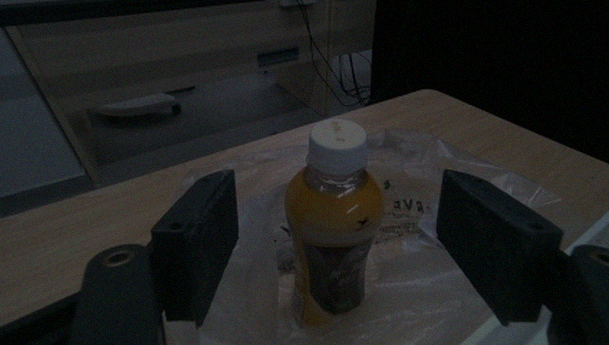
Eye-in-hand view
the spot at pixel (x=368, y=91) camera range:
1874 mm
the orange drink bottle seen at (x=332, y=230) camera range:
165 mm
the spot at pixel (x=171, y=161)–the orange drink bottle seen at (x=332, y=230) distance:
1426 mm
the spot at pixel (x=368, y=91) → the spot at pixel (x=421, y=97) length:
1345 mm
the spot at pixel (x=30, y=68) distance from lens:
1006 mm
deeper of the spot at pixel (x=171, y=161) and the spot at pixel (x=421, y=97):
The spot at pixel (x=171, y=161)
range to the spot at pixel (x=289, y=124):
1710 mm
